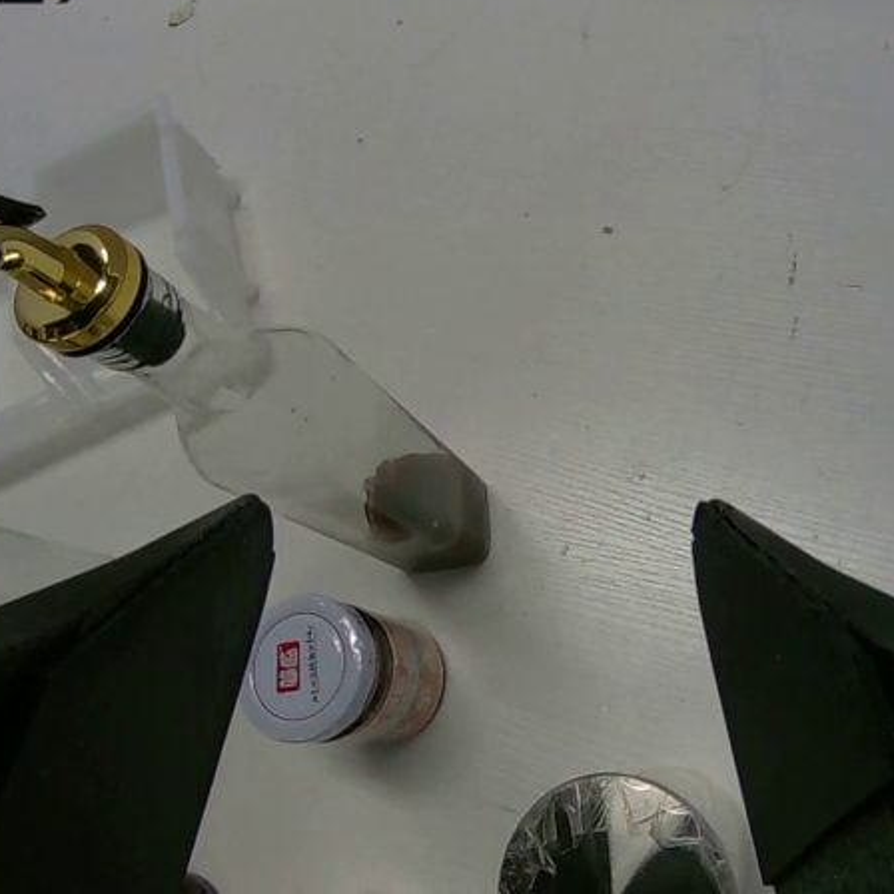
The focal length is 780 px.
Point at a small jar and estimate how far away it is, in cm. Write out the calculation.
Location: (340, 673)
Edge pixels: (325, 740), (367, 614)
Size in pixels = √((367 - 325)² + (740 - 614)²) = 133 px
Actual size ≈ 5.4 cm
Distance = focal length · actual size / size in pixels = 780 · 5.4 / 133 = 31.7 cm
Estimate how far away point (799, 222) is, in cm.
44.2
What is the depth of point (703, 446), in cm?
41.3
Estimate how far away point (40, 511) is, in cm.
52.6
